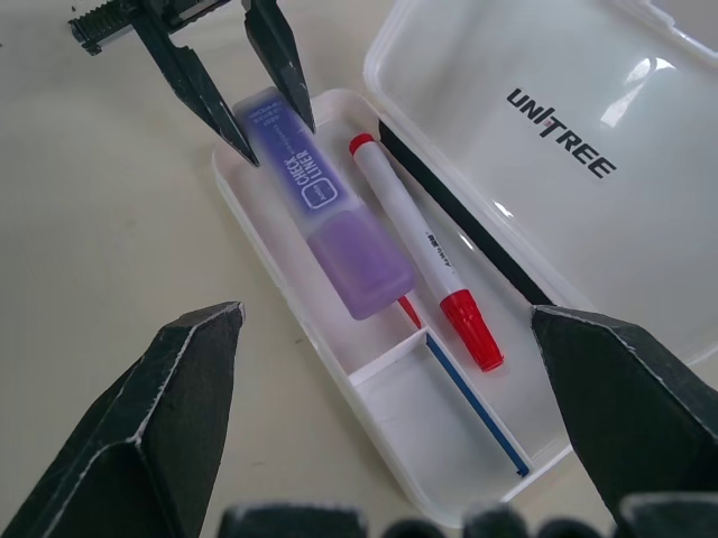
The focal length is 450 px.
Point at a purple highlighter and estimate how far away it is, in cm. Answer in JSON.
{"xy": [370, 274], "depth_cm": 15.9}
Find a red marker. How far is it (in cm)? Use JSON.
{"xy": [457, 303], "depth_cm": 18.3}
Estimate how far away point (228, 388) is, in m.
0.088
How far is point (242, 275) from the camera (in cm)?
20.5
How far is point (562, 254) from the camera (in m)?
0.188
